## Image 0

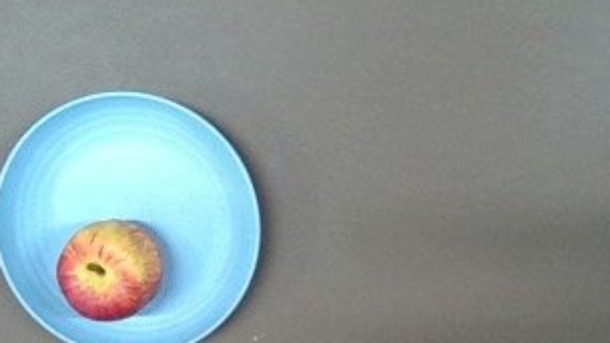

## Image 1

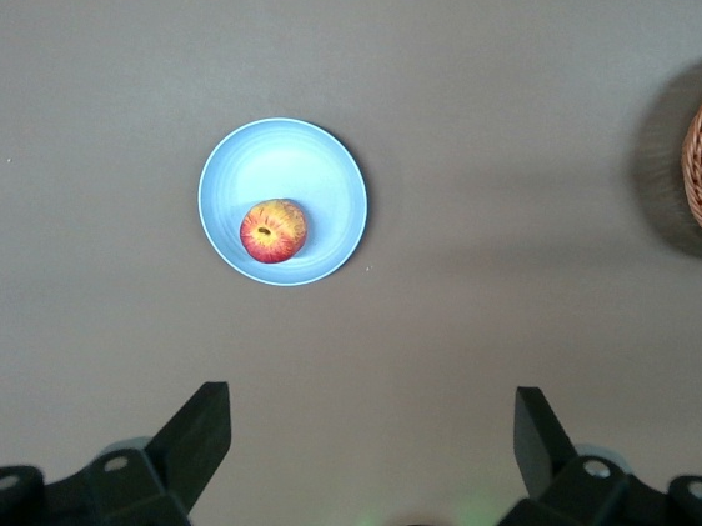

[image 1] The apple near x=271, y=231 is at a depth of 537 mm.
